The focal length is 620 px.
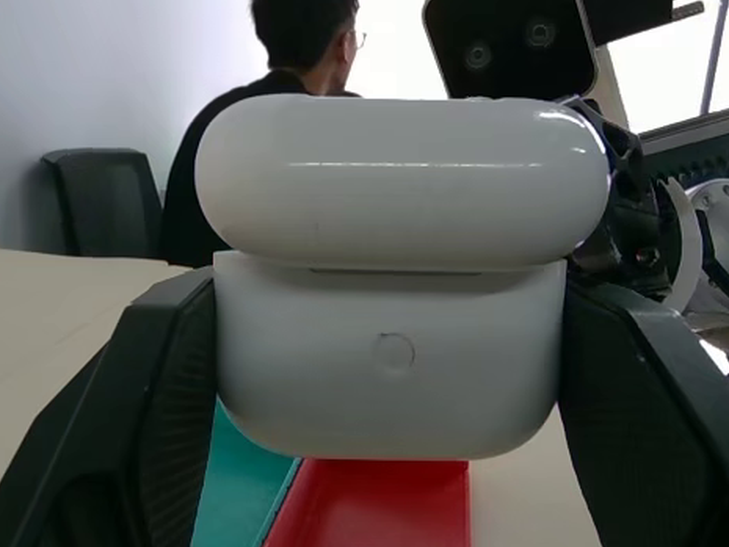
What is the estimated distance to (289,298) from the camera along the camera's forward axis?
87 millimetres

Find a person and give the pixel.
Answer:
[278,85]

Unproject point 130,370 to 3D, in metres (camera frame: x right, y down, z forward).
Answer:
(-0.026, 0.011, 0.068)

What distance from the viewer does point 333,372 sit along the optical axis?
0.09 m

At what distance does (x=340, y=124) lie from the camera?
0.08 m

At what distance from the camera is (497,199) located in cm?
7.7

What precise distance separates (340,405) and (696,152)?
13.7cm

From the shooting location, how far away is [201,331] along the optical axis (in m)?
0.08

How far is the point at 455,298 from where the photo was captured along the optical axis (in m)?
0.09

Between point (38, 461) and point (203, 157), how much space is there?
0.137 feet

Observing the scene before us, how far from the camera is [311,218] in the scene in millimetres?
78

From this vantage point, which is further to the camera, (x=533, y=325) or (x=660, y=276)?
(x=660, y=276)

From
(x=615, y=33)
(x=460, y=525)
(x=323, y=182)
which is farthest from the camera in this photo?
(x=460, y=525)

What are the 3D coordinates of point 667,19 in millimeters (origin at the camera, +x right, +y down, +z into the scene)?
(85, -72, 173)

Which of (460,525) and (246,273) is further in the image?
(460,525)

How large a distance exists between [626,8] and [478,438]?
5.65 inches

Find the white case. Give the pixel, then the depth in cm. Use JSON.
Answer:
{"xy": [391, 286], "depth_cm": 8.6}

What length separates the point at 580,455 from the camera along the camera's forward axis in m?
0.09

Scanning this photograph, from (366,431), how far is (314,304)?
0.067ft
